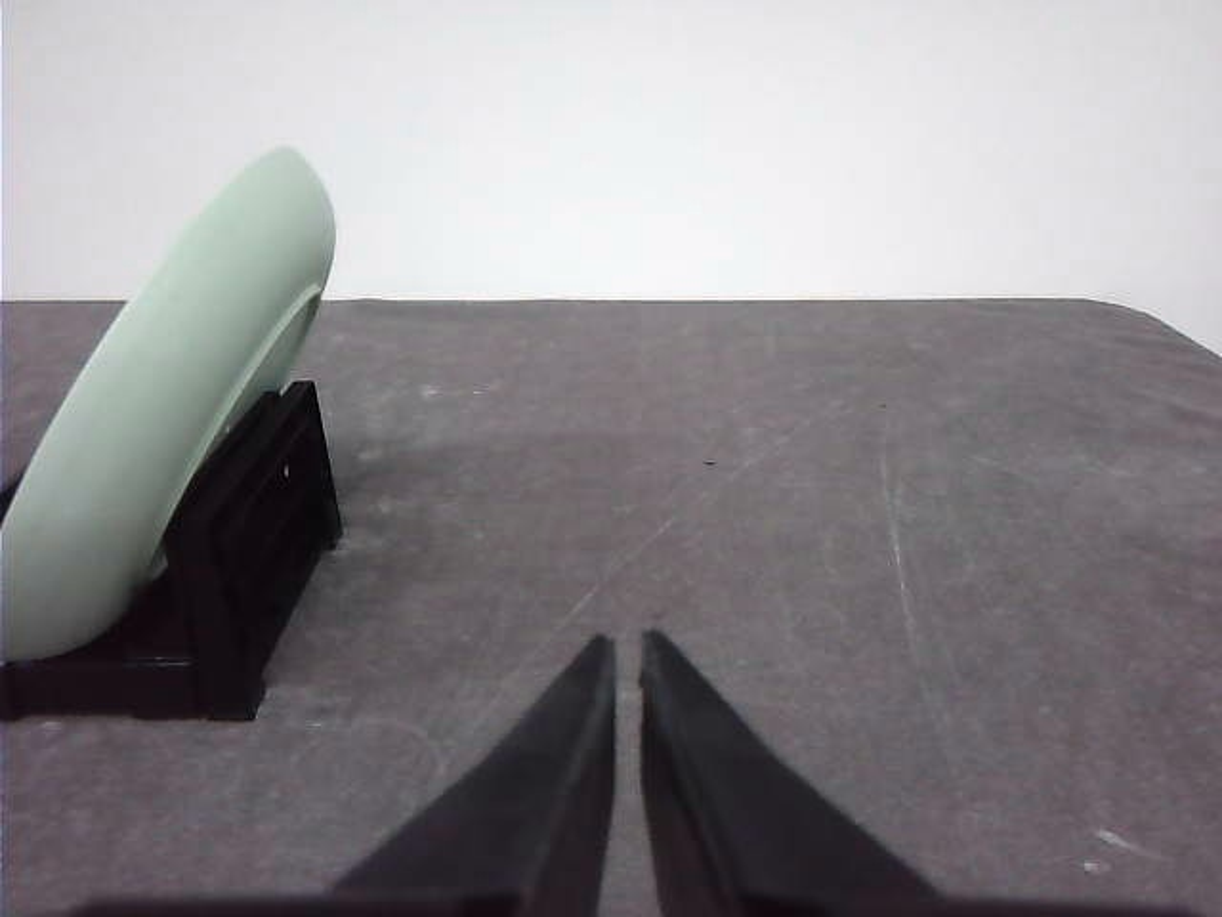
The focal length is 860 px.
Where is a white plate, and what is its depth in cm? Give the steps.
Location: (210, 335)
Edge pixels: (89, 363), (209, 448)
Size in the image = sqrt((209 - 89)^2 + (448 - 363)^2) = 147 px
Actual size ≈ 4.0 cm
Depth = focal length * actual size / size in the image = 860 * 4.0 / 147 = 23.4 cm
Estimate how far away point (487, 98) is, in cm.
64.4
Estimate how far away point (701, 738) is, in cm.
9.2
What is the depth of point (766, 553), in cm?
39.0
